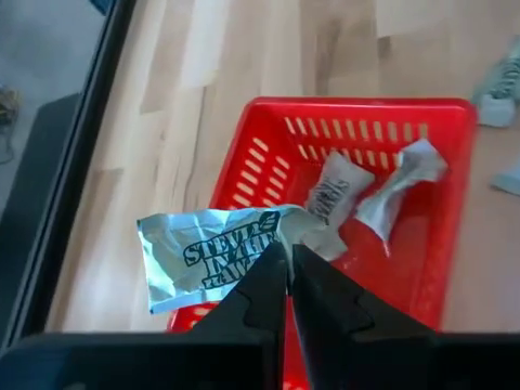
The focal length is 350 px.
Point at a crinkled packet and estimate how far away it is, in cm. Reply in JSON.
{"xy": [420, 161], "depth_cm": 16.7}
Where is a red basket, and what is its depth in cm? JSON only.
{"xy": [293, 128], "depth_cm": 19.9}
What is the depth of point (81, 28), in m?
2.31
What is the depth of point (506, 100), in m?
0.18
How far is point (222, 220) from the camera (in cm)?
10.7
